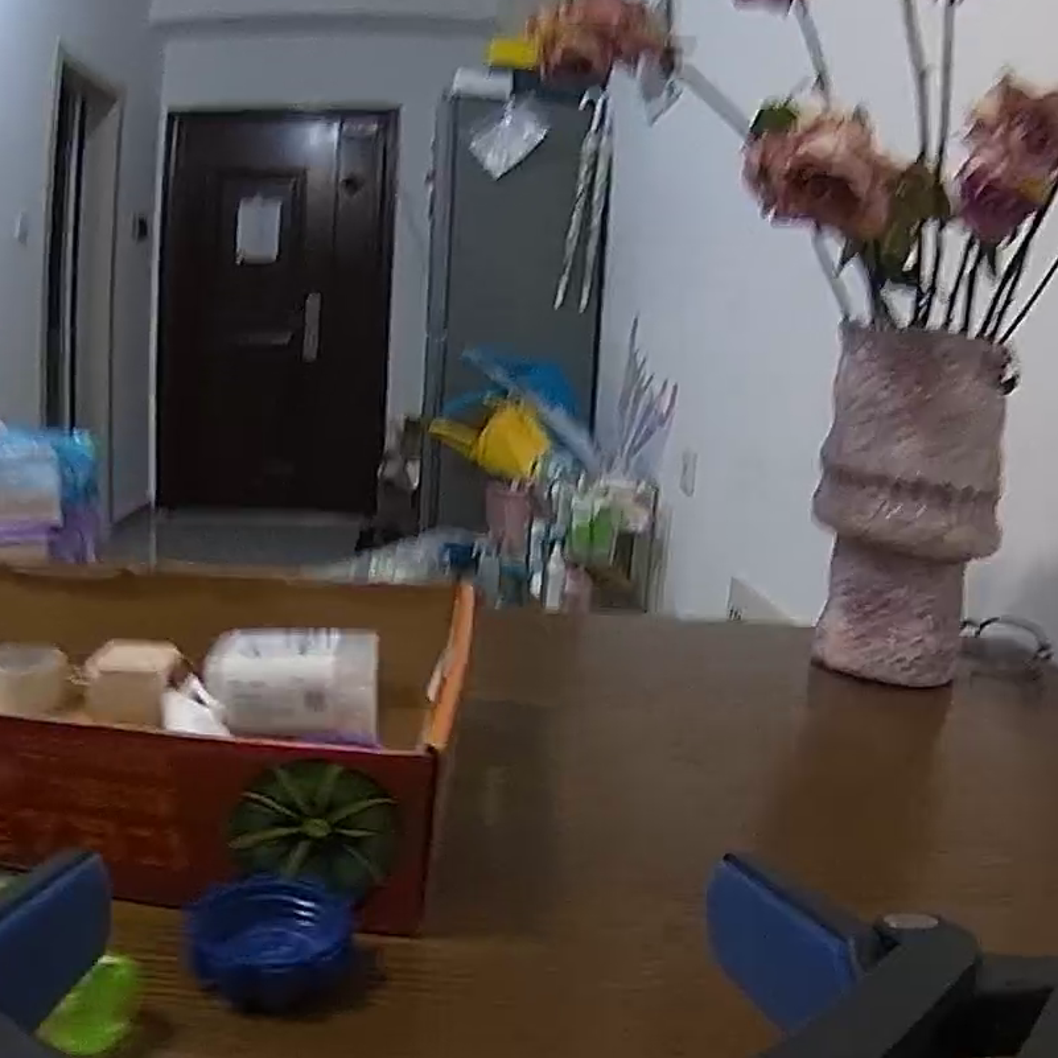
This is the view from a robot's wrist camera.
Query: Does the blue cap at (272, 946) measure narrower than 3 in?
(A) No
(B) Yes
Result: B
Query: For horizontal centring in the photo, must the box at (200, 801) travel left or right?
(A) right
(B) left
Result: A
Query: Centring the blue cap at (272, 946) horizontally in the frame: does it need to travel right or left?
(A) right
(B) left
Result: A
